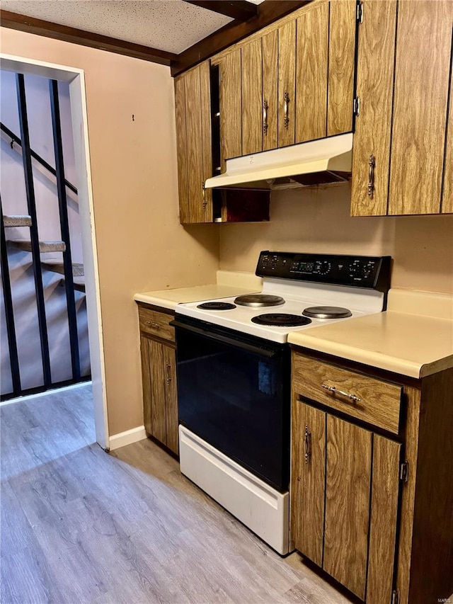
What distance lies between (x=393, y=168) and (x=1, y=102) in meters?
3.20

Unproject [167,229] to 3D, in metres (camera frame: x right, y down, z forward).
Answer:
(-0.36, -0.44, 2.49)

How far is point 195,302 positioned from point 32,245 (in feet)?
5.76

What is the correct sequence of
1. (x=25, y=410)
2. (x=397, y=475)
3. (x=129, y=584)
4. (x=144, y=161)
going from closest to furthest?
(x=397, y=475), (x=129, y=584), (x=144, y=161), (x=25, y=410)

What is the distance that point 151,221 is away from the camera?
7.91 feet

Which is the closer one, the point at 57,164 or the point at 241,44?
the point at 241,44

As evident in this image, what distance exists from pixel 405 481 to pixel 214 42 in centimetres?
210

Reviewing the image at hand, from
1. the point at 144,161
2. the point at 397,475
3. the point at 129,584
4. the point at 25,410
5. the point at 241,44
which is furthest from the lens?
the point at 25,410

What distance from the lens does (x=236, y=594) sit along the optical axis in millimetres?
1450

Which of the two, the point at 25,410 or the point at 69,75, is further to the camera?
the point at 25,410

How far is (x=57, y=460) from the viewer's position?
7.63 feet

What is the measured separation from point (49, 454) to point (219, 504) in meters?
1.11

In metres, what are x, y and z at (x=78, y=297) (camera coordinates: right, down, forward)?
(-1.35, -0.04, 3.72)

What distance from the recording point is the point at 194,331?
1875 millimetres

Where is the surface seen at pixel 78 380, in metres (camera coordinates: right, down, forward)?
(-1.26, 0.67, 3.50)

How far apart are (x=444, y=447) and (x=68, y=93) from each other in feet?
11.8

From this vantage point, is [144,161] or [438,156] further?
[144,161]

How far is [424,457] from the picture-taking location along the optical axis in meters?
1.15

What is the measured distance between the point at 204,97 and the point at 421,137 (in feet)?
4.09

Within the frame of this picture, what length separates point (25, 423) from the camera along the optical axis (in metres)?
2.78

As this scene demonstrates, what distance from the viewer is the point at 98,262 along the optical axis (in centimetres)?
224

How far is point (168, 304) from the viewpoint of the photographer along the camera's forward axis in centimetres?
212

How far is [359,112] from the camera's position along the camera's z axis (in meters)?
1.48
